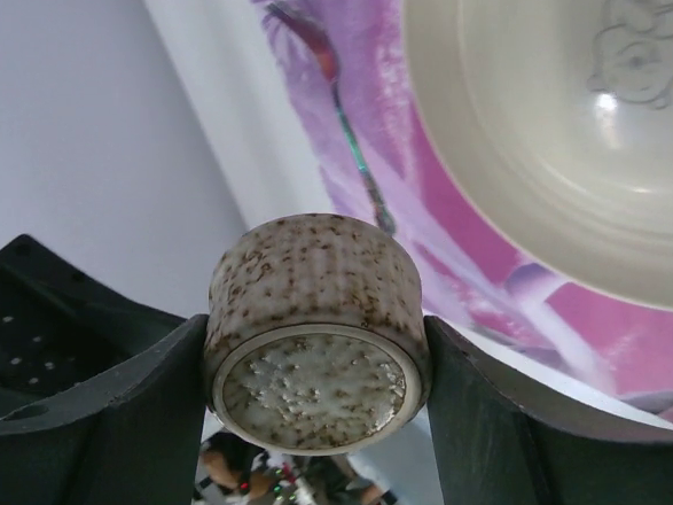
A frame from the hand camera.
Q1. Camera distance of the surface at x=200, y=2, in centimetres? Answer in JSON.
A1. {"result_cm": 46.1}

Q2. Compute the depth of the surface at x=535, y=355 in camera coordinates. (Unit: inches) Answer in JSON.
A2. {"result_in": 11.9}

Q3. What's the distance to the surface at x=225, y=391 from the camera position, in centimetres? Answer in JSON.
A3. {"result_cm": 12.1}

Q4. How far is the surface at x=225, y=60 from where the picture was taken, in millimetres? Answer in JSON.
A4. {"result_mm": 487}

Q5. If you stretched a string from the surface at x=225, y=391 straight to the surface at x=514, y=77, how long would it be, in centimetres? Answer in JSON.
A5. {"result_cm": 18.1}

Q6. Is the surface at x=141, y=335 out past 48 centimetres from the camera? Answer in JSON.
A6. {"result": false}

